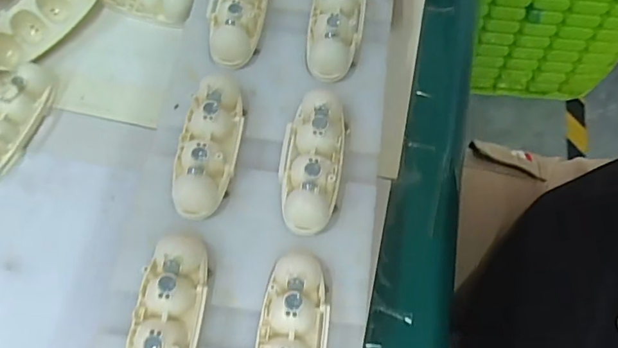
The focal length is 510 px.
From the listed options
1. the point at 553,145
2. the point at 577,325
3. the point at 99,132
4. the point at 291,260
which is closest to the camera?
the point at 291,260

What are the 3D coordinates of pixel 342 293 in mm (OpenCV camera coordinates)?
(13, 47, 200)

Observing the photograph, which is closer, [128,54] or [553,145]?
[128,54]

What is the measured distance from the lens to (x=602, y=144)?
1200mm

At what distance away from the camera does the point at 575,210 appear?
318 mm

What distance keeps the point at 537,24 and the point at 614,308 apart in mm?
953

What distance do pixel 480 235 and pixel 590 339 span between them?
0.470 feet

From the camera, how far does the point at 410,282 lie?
220mm

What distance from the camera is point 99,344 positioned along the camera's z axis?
7.45 inches

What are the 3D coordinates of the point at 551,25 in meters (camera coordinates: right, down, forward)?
(0.504, -0.309, 1.063)

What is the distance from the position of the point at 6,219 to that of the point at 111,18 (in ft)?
0.38

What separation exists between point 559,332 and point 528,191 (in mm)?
145

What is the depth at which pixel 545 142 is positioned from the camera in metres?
1.22

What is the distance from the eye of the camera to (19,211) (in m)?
0.23

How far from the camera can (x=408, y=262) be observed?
22.3cm

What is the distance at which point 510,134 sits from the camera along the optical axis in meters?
1.22

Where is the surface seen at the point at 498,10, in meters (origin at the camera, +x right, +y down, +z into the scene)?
(0.390, -0.336, 1.052)

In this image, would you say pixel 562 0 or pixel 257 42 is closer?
pixel 257 42

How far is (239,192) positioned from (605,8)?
3.531 ft

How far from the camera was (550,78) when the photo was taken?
119.2 centimetres

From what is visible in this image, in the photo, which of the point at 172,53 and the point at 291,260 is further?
the point at 172,53

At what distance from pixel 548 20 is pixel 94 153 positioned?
105.5 centimetres

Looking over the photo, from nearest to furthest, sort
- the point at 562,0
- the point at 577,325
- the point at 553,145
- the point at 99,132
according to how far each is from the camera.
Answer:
the point at 99,132
the point at 577,325
the point at 562,0
the point at 553,145
